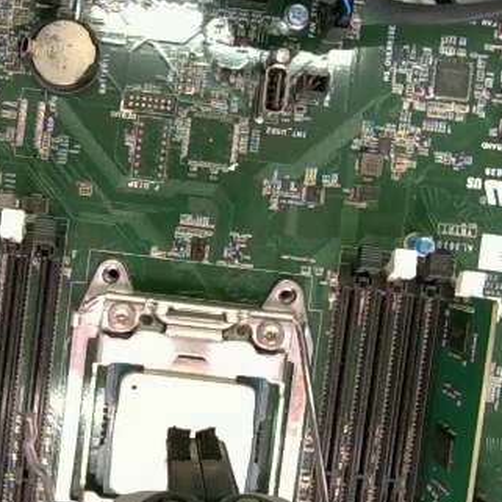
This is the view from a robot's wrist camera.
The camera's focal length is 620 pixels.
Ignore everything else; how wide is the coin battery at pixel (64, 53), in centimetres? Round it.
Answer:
roughly 2 centimetres
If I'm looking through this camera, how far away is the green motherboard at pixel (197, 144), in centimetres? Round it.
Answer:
It's 20 centimetres away.
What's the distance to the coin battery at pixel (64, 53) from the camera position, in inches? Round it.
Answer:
Maybe 8 inches.
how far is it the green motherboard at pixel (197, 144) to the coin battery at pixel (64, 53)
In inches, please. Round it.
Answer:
Roughly 2 inches.
